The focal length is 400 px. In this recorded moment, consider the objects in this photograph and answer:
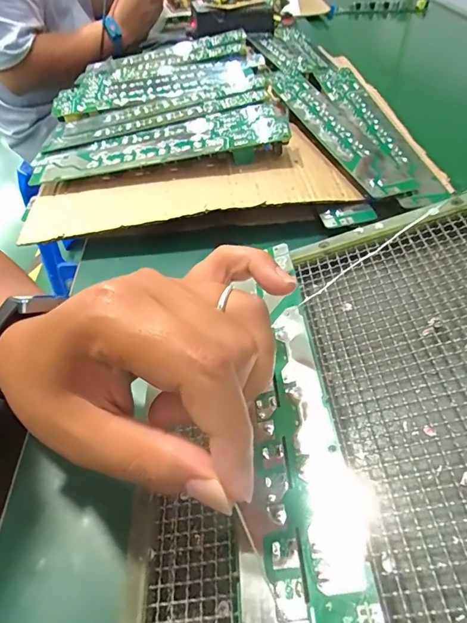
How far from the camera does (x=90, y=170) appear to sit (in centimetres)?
42.3

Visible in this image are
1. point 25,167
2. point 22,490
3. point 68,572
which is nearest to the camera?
point 68,572

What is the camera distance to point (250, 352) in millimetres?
150

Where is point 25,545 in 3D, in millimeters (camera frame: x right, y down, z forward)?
(-112, 125, 217)

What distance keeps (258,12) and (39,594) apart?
2.622 ft

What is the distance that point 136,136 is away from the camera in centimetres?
45.2

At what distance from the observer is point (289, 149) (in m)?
0.423

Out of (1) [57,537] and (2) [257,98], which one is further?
(2) [257,98]

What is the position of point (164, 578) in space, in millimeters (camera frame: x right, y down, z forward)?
(-30, 116, 176)

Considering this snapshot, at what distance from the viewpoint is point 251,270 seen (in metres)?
0.186

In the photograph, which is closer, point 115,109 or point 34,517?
point 34,517

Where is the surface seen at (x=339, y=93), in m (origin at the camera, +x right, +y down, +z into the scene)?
(0.120, -0.246, 0.457)

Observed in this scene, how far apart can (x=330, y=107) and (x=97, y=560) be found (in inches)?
18.16

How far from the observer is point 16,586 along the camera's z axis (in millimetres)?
205

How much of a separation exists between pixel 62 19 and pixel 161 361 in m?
0.994

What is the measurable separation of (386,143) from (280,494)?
36.6 cm

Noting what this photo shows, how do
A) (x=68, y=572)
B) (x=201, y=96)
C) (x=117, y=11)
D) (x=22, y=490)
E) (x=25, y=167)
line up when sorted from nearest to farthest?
(x=68, y=572)
(x=22, y=490)
(x=201, y=96)
(x=117, y=11)
(x=25, y=167)

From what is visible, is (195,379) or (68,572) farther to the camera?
(68,572)

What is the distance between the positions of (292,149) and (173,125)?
13.7 cm

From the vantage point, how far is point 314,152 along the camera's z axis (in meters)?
0.422

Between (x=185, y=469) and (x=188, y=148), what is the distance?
35.3cm

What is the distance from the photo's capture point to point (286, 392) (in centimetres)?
19.1

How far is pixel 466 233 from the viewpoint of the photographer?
0.242 metres
